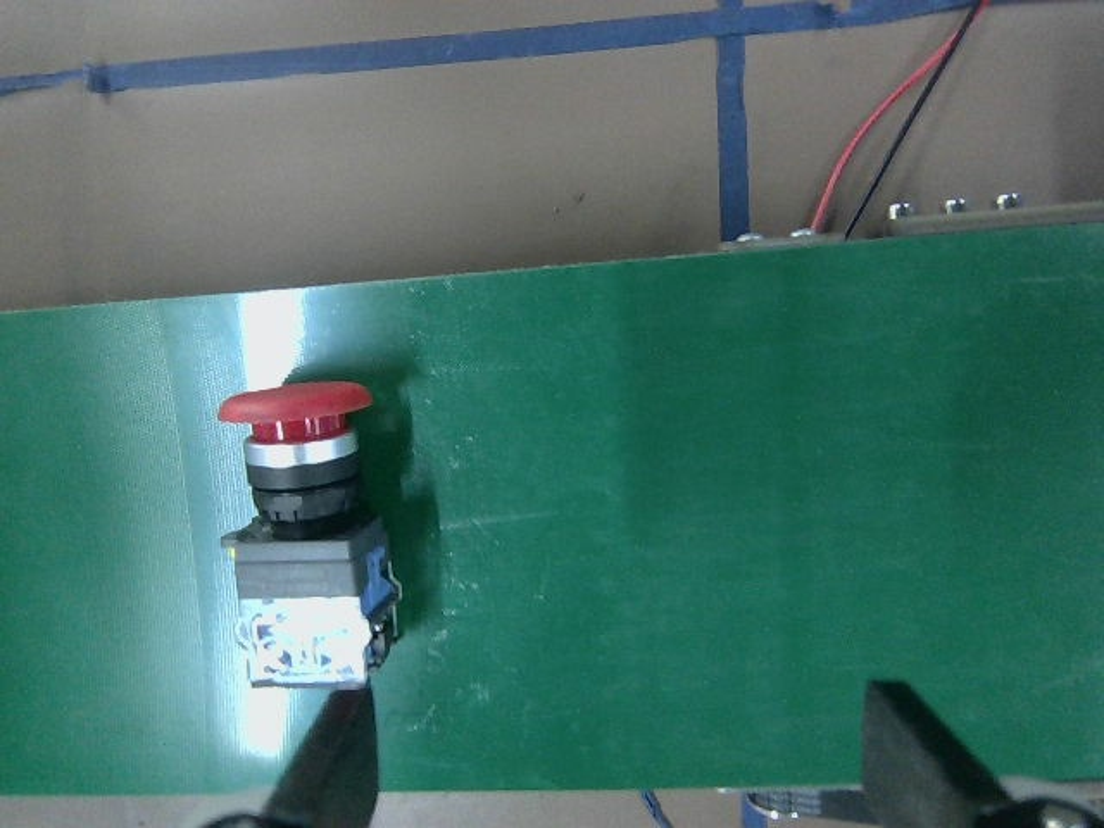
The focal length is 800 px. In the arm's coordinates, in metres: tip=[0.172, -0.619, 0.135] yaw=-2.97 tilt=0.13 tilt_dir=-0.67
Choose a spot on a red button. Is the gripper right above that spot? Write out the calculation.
Red button: pixel (301, 413)
Spot straight below the gripper: (620, 612)
Error right in the image ≈ -0.082 m
Error up in the image ≈ 0.059 m
Image right, in the arm's axes = (cos(yaw), sin(yaw)) = (cos(-2.97), sin(-2.97)) = (-0.985, -0.171)
Image up, in the arm's axes = (-sin(yaw), cos(yaw)) = (0.171, -0.985)
Move = error right × image right + error up × image up = -0.082 × (-0.985, -0.171) + 0.059 × (0.171, -0.985) = (0.091, -0.044) m
Goal = tip + move = (0.172, -0.619) + (0.091, -0.044) = (0.263, -0.663) m
Length of the move = √(0.091² + (-0.044)²) = 0.101 m
Lined up (within 0.02 m)? 0.101 ≥ 0.02, so no
